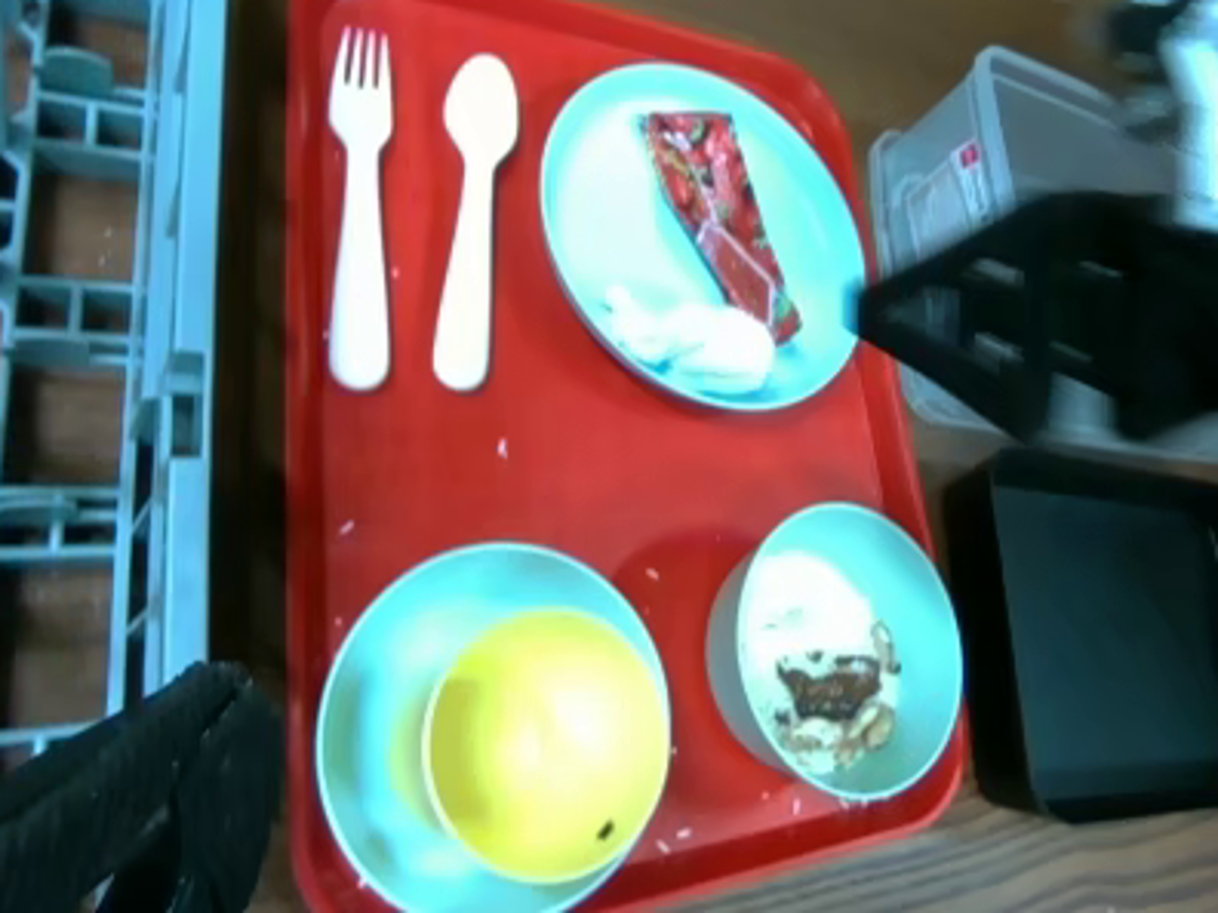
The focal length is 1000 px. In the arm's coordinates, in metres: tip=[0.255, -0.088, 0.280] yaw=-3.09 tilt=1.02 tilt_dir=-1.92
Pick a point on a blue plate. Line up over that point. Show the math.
Blue plate: at (613, 232)
Where the gripper would land: (262, 791)
Offset right in the image ≈ 0.102 m
Offset up in the image ≈ 0.246 m
Image right, in the arm's axes = (cos(yaw), sin(yaw)) = (cos(-3.09), sin(-3.09)) = (-0.999, -0.052)
Image up, in the arm's axes = (-sin(yaw), cos(yaw)) = (0.052, -0.999)
Move = offset right · image right + offset up · image up = 0.102 · (-0.999, -0.052) + 0.246 · (0.052, -0.999) = (-0.089, -0.251) m
New position = tip + move = (0.255, -0.088) + (-0.089, -0.251) = (0.166, -0.339) m
Distance to move = √((-0.089)² + (-0.251)²) = 0.266 m
Lined up before moving (within 0.02 m)? 0.266 ≥ 0.02, so no
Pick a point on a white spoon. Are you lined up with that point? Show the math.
White spoon: at (484, 109)
Where the gripper would land: (262, 791)
Offset right in the image ≈ 0.032 m
Offset up in the image ≈ 0.283 m
Image right, in the arm's axes = (cos(yaw), sin(yaw)) = (cos(-3.09), sin(-3.09)) = (-0.999, -0.052)
Image up, in the arm's axes = (-sin(yaw), cos(yaw)) = (0.052, -0.999)
Move = offset right · image right + offset up · image up = 0.032 · (-0.999, -0.052) + 0.283 · (0.052, -0.999) = (-0.017, -0.284) m
New position = tip + move = (0.255, -0.088) + (-0.017, -0.284) = (0.238, -0.372) m
Distance to move = √((-0.017)² + (-0.284)²) = 0.285 m
Lined up (within 0.02 m)? 0.285 ≥ 0.02, so no
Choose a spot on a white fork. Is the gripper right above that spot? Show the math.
White fork: at (361, 81)
Where the gripper would land: (262, 791)
Offset right in the image ≈ -0.020 m, ignoring height (the point only appears right of the landing spot because of the viewpoint)
Offset up in the image ≈ 0.276 m
Image right, in the arm's axes = (cos(yaw), sin(yaw)) = (cos(-3.09), sin(-3.09)) = (-0.999, -0.052)
Image up, in the arm's axes = (-sin(yaw), cos(yaw)) = (0.052, -0.999)
Move = offset right · image right + offset up · image up = -0.020 · (-0.999, -0.052) + 0.276 · (0.052, -0.999) = (0.034, -0.275) m
New position = tip + move = (0.255, -0.088) + (0.034, -0.275) = (0.289, -0.363) m
Distance to move = √(0.034² + (-0.275)²) = 0.277 m
Lined up (within 0.02 m)? 0.277 ≥ 0.02, so no
